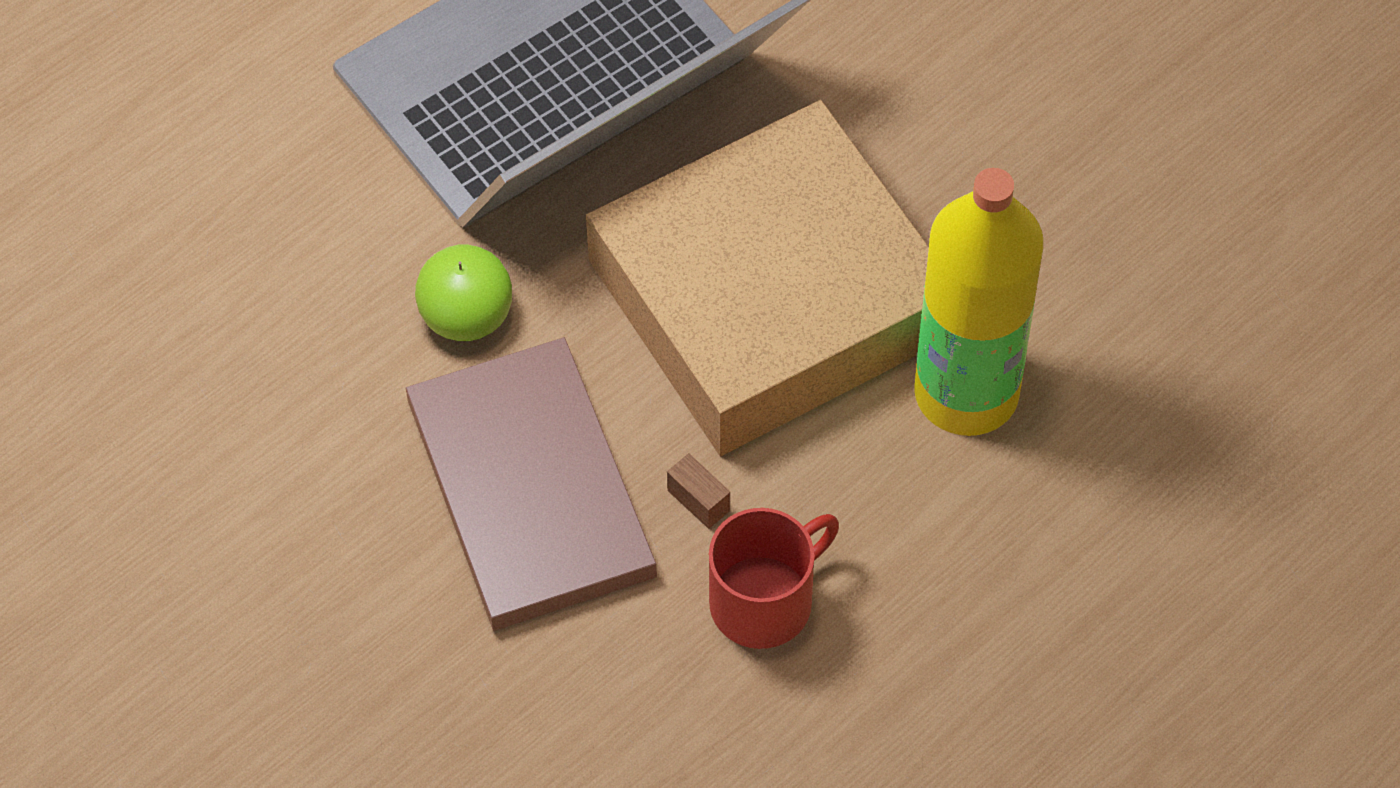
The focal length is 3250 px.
Prompt: Find the depth of the laptop at (533, 84).
(A) 1.47 m
(B) 2.85 m
(C) 5.54 m
Response: B

Prompt: Distance, the box at (766, 275) to the laptop at (533, 84)?
(A) 1.17 m
(B) 0.32 m
(C) 0.61 m
(D) 0.16 m
Response: B

Prompt: Estimate how far the bottle at (977, 307) lies from the point at (863, 32) in the physical scene.
(A) 0.46 m
(B) 0.27 m
Response: A

Prompt: Distance of the bottle at (977, 307) from camera < 6 m?
(A) No
(B) Yes
Response: B

Prompt: From the camera, how far is the box at (766, 275)?
(A) 0.75 m
(B) 1.41 m
(C) 2.68 m
Response: C

Prompt: Estimate how far from the lens the block at (698, 491) is.
(A) 4.99 m
(B) 2.63 m
(C) 9.45 m
Response: B

